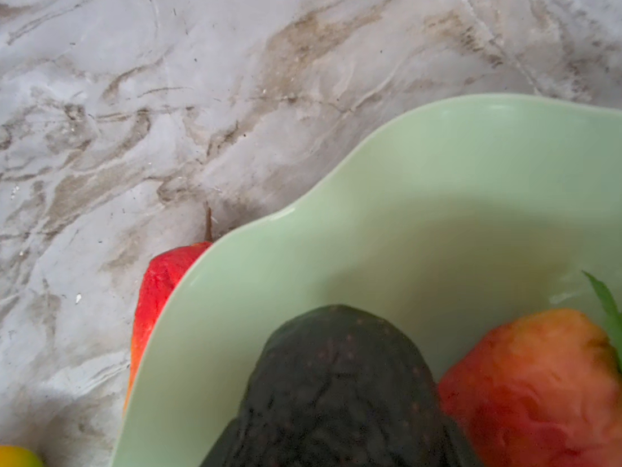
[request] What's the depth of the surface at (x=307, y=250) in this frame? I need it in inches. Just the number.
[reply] 3.8
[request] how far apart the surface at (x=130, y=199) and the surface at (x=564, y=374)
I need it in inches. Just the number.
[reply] 6.9
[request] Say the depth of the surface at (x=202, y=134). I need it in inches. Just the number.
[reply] 6.7
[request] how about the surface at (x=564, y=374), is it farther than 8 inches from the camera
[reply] No
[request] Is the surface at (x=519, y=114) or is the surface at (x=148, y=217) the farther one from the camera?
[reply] surface at (x=148, y=217)
